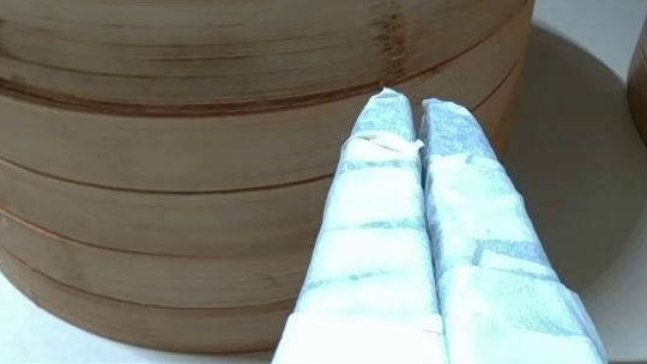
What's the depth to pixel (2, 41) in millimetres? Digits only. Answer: 227
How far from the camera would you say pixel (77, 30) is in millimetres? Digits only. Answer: 220
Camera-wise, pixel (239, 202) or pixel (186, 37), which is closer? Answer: pixel (186, 37)
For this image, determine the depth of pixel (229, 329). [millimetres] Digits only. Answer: 313
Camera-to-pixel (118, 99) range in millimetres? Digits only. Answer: 239
